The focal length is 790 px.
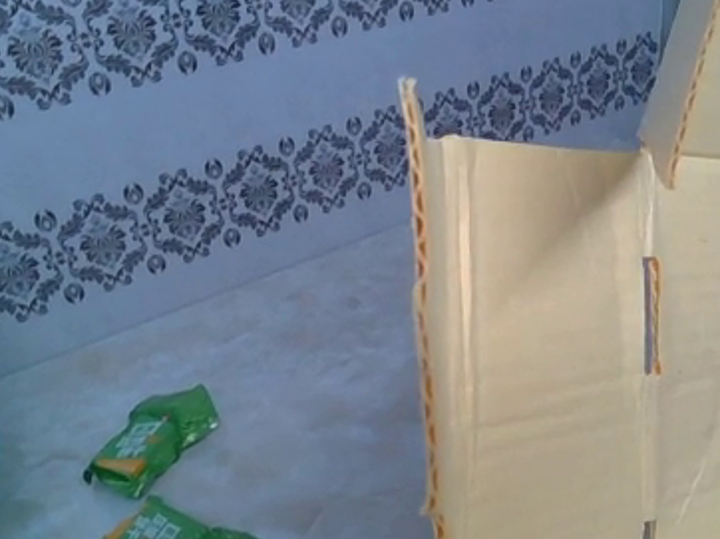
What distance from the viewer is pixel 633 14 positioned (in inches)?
29.25

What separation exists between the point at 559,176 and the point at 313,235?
0.543m

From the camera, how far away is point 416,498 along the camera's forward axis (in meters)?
0.407

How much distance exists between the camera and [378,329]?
0.553 meters

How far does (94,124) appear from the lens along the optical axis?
1.767 ft

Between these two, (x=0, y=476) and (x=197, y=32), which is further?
(x=197, y=32)

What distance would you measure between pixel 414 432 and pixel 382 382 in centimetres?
5.4

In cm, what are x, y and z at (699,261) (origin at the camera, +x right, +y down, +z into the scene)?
(6.0, -0.2, 13.3)

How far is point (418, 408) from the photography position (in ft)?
1.547

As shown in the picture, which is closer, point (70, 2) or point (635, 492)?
point (635, 492)

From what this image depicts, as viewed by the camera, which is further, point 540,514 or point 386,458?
point 386,458

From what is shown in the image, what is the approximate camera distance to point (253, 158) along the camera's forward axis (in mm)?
602

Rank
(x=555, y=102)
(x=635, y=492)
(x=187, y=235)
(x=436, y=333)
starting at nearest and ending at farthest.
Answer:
(x=436, y=333) < (x=635, y=492) < (x=187, y=235) < (x=555, y=102)

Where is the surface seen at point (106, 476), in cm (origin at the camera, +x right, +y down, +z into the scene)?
(-13.8, 11.4, 43.7)

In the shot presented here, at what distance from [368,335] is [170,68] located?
0.734 feet

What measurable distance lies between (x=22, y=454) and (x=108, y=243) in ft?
0.514

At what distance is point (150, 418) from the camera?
46.7 centimetres

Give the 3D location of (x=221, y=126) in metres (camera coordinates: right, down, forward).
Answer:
(-0.097, -0.102, 0.581)

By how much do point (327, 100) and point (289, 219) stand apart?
9.7cm

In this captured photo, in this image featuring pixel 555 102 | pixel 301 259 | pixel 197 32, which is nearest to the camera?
pixel 197 32

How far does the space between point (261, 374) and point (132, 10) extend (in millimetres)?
247

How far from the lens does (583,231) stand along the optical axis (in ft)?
0.379

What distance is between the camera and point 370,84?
0.630 metres
